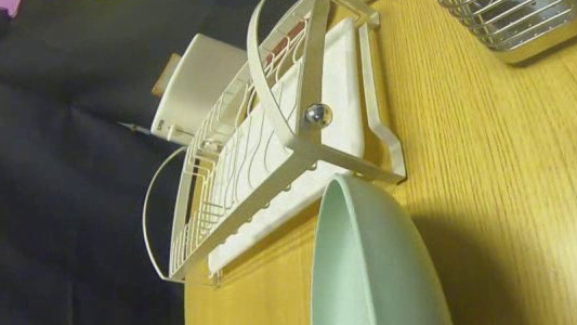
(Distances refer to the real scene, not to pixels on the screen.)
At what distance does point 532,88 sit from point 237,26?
30.97 inches

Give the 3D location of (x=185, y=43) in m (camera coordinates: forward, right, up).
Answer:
(0.863, -0.299, 0.347)

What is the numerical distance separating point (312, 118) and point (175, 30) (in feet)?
2.61

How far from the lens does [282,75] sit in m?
0.51

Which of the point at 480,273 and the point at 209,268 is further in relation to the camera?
the point at 209,268

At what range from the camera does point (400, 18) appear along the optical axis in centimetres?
32.8

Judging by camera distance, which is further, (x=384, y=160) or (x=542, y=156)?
(x=384, y=160)

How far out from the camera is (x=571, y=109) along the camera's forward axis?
0.430ft

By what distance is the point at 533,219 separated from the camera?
131mm

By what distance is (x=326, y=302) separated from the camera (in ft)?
0.73

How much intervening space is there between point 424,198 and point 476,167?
0.133 feet

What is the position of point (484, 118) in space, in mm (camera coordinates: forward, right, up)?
(180, 110, 32)

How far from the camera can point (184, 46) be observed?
0.87 meters

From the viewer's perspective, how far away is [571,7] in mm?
127

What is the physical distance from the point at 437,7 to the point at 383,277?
295 millimetres

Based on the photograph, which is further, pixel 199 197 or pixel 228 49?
pixel 199 197

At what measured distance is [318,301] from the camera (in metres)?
0.23

